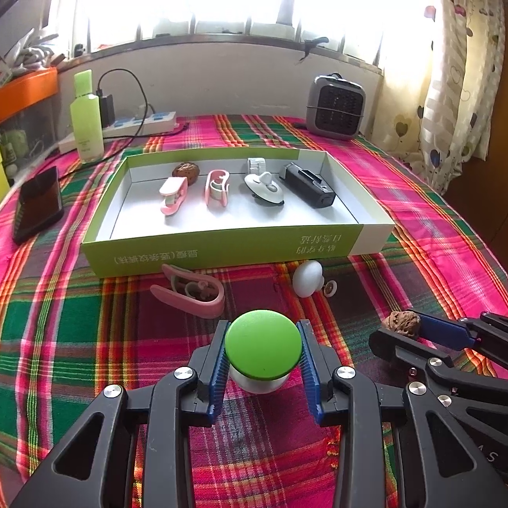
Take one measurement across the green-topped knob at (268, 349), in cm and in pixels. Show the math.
Actual size ≈ 3.2 cm
Opposite edges: (227, 358), (302, 343)
Size in the image = √((302 − 227)² + (358 − 343)²) = 76 px
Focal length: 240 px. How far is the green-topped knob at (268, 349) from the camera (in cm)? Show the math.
Distance from the camera = focal length × actual size / size in the image = 240 × 3.2 / 76 = 10.1 cm
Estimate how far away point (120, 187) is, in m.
0.199
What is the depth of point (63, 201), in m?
0.211
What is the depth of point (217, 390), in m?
0.075
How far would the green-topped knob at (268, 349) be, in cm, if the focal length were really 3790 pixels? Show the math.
Distance from the camera = focal length × actual size / size in the image = 3790 × 3.2 / 76 = 159.6 cm
